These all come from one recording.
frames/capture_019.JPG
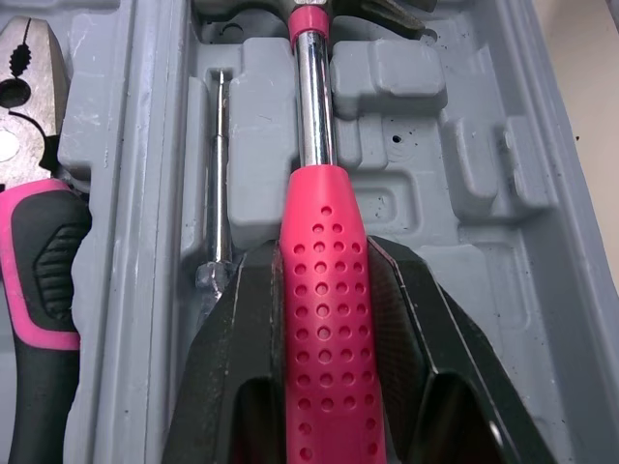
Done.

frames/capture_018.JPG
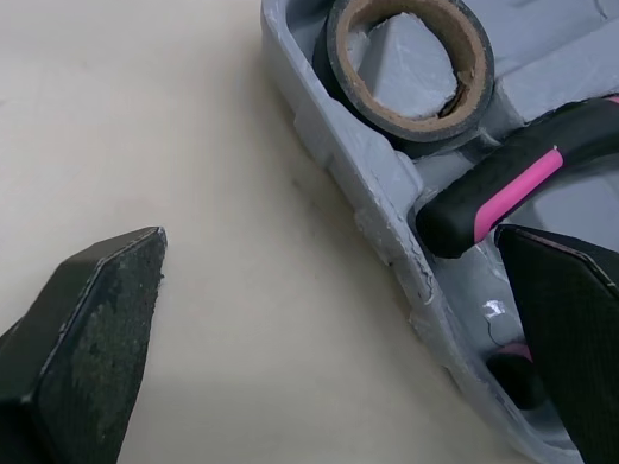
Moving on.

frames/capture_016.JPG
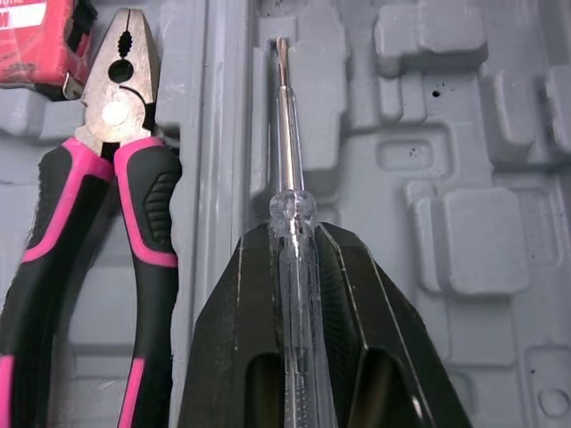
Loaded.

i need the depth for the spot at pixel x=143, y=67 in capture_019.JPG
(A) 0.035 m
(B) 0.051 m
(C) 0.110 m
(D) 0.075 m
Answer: C
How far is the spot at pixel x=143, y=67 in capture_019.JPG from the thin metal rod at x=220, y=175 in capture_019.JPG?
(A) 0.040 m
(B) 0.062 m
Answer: A
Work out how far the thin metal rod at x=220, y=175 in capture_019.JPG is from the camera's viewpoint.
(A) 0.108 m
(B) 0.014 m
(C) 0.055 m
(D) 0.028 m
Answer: A
